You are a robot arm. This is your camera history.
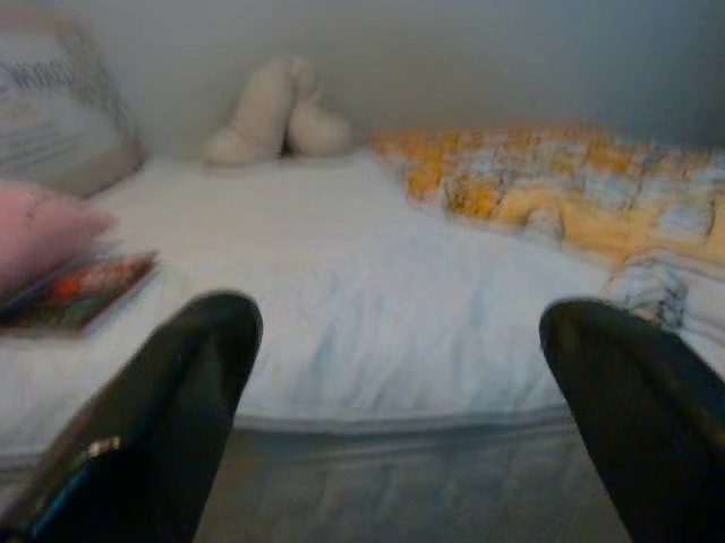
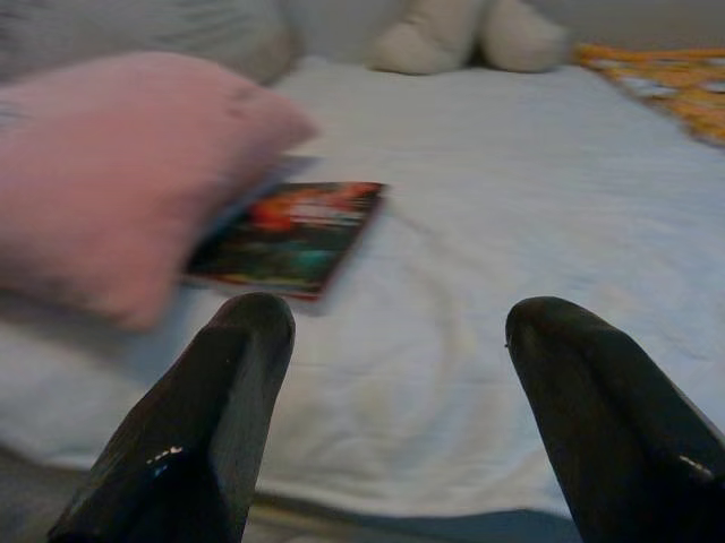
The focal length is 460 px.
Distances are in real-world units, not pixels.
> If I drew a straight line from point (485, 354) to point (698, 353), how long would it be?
about 0.146 meters
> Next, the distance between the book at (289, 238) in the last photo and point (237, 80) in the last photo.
about 0.207 meters
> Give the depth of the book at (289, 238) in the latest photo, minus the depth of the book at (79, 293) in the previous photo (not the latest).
-0.165 meters
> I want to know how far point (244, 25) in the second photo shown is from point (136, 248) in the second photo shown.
about 0.775 meters
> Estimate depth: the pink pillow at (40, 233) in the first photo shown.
about 0.617 meters
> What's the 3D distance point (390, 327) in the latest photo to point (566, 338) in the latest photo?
about 0.266 meters
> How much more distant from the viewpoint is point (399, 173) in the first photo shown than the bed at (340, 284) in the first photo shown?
about 0.519 meters
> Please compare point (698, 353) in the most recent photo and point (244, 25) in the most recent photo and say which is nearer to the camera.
point (698, 353) in the most recent photo
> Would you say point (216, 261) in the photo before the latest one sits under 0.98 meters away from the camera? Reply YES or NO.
YES
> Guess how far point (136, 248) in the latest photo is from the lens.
about 0.309 meters
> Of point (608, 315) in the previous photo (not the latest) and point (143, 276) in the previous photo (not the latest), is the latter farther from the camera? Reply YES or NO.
YES
